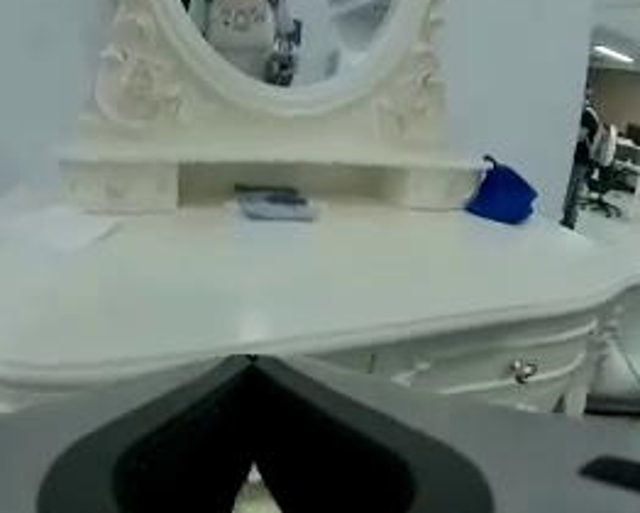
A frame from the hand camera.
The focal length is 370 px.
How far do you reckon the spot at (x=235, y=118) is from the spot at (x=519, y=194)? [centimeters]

~52.6 centimeters

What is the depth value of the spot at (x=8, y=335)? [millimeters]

~244 millimeters

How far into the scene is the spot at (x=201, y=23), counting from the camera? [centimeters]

~50.9 centimeters

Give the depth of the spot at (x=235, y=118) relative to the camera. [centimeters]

~58.3 centimeters

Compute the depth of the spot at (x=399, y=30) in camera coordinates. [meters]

~0.616 meters

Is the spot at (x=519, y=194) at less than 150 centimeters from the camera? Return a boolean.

true

